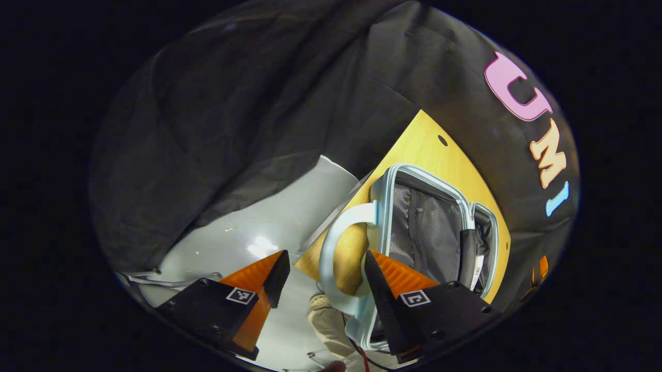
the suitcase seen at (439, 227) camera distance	0.232 metres
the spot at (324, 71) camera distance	0.435 metres
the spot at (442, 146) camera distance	0.472 metres
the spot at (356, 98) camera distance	0.620 metres
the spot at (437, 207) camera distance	0.248 metres
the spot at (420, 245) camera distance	0.205 metres
